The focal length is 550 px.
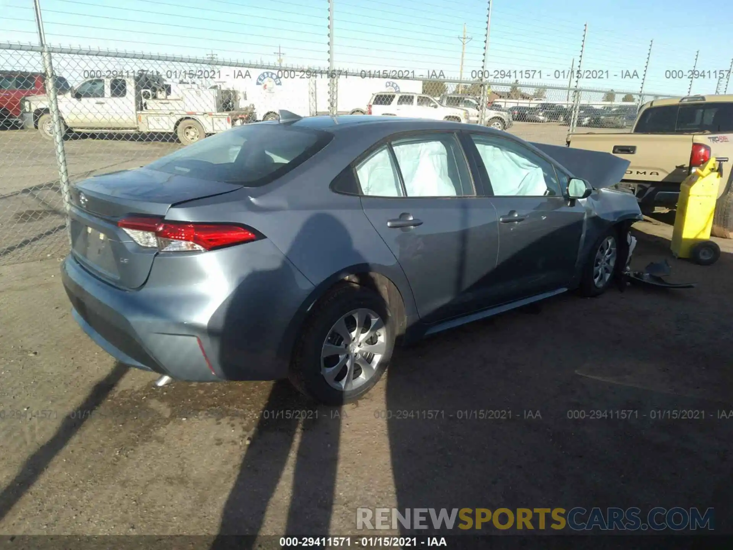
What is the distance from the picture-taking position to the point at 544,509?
96.6 inches

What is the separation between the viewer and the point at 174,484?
2568mm

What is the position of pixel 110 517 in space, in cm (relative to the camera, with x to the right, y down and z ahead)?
(-110, 104, 235)

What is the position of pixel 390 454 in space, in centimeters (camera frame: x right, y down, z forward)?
(12, 92, 280)

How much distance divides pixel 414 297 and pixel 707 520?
1.83 meters

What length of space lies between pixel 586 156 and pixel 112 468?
19.2ft

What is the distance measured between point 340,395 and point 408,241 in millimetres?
991

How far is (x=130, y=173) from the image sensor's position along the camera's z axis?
3.26 metres

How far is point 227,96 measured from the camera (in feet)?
62.5

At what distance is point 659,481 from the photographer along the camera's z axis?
8.68 ft

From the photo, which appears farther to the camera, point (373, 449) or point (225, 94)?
point (225, 94)

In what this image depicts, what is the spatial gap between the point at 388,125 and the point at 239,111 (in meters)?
13.3

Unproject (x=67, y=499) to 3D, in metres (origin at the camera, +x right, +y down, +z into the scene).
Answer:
(-1.34, 1.01, 2.45)

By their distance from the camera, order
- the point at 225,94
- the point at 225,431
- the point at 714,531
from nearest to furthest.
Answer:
1. the point at 714,531
2. the point at 225,431
3. the point at 225,94

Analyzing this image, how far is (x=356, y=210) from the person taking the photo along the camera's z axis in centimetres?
306

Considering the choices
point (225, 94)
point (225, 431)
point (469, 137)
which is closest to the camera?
point (225, 431)

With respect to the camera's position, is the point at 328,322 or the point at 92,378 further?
the point at 92,378

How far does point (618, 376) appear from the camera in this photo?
12.0 ft

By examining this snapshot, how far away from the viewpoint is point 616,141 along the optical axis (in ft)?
23.6

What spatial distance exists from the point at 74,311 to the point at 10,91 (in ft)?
41.5

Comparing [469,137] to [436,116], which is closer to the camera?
[469,137]

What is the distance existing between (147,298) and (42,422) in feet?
3.55

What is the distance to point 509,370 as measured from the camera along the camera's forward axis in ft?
12.1
